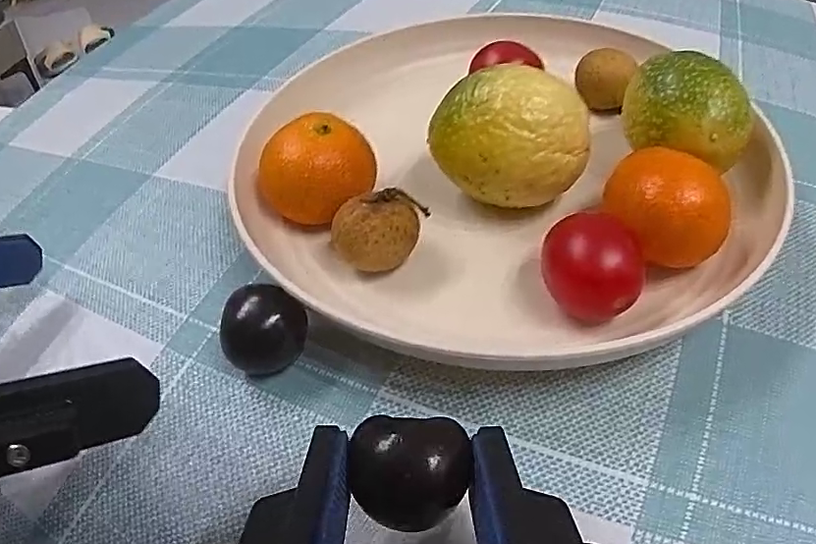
Input: Estimate the real-world distance between the dark plum near [265, 330] and the cream plate near [476, 285]. I need it in centimetres.
Output: around 7.4 centimetres
Input: What gripper opening do I need for the dark plum? I need it in centimetres.
Output: around 2.9 centimetres
